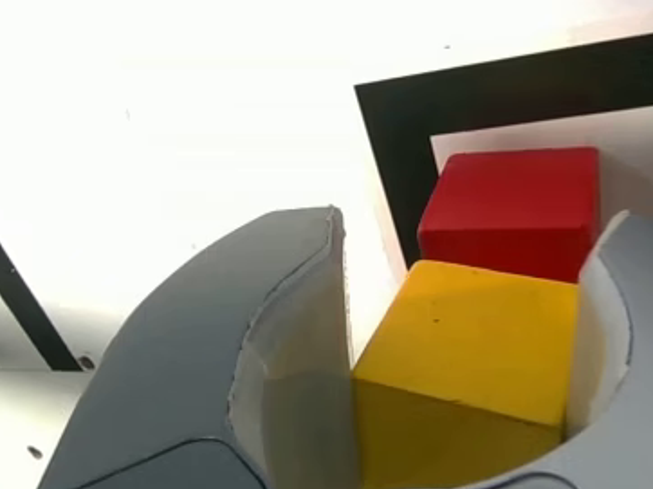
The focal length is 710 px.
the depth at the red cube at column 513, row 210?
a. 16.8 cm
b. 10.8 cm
a.

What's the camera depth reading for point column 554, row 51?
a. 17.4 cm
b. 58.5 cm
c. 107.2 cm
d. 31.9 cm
a.

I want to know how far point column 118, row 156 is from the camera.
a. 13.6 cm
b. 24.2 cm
b.

